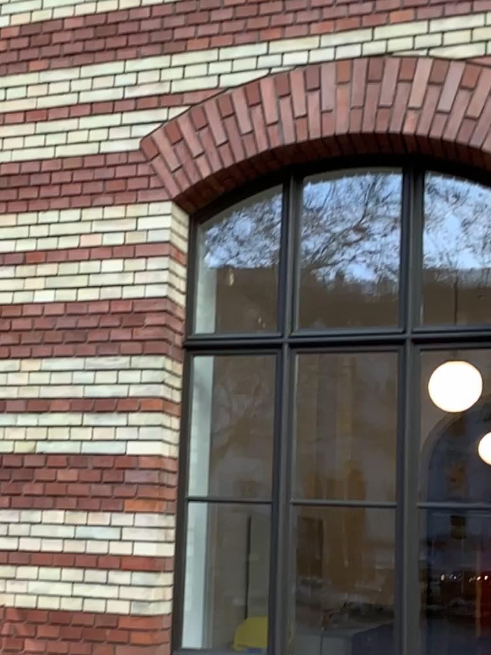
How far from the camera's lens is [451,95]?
16.0 ft

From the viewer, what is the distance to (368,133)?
495 cm

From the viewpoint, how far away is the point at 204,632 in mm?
4889

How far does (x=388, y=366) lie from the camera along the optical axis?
16.3 ft

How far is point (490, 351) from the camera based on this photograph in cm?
478
